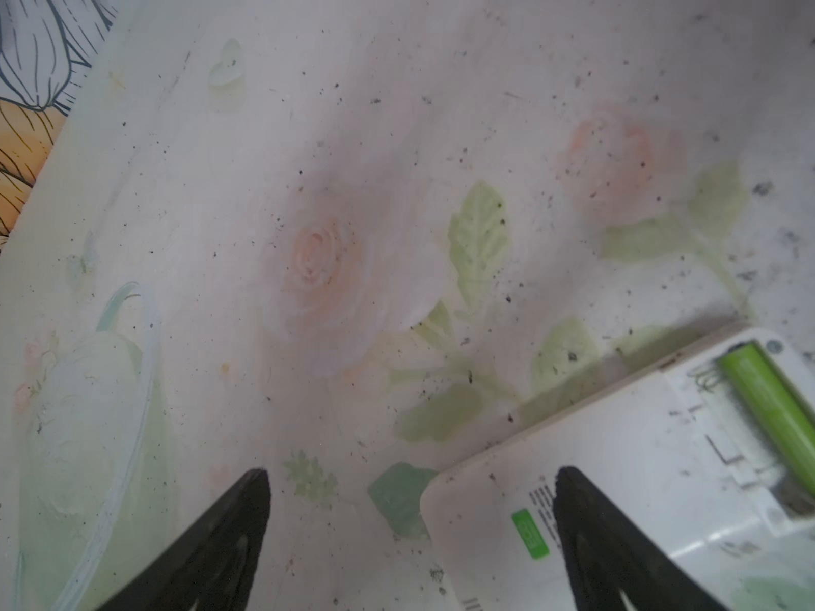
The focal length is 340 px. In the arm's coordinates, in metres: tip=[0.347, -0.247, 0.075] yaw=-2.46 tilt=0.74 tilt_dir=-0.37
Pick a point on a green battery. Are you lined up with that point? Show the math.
Green battery: at (784, 417)
Spot straight below the gripper: (469, 439)
Offset right in the image ≈ 0.101 m
Offset up in the image ≈ 0.017 m
Image right, in the arm's axes = (cos(yaw), sin(yaw)) = (cos(-2.46), sin(-2.46)) = (-0.777, -0.630)
Image up, in the arm's axes = (-sin(yaw), cos(yaw)) = (0.630, -0.777)
Move = offset right × image right + offset up × image up = 0.101 × (-0.777, -0.630) + 0.017 × (0.630, -0.777) = (-0.068, -0.077) m
Goal = tip + move = (0.347, -0.247) + (-0.068, -0.077) = (0.279, -0.324) m
Distance to move = √((-0.068)² + (-0.077)²) = 0.103 m
Lined up (within 0.02 m)? 0.103 ≥ 0.02, so no
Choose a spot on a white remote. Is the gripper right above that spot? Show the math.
White remote: at (651, 475)
Spot straight below the gripper: (469, 439)
Offset right in the image ≈ 0.065 m
Offset up in the image ≈ -0.002 m
Image right, in the arm's axes = (cos(yaw), sin(yaw)) = (cos(-2.46), sin(-2.46)) = (-0.777, -0.630)
Image up, in the arm's axes = (-sin(yaw), cos(yaw)) = (0.630, -0.777)
Move = offset right × image right + offset up × image up = 0.065 × (-0.777, -0.630) + (-0.002) × (0.630, -0.777) = (-0.052, -0.039) m
Goal = tip + move = (0.347, -0.247) + (-0.052, -0.039) = (0.295, -0.286) m
Distance to move = √((-0.052)² + (-0.039)²) = 0.065 m
Lined up (within 0.02 m)? 0.065 ≥ 0.02, so no
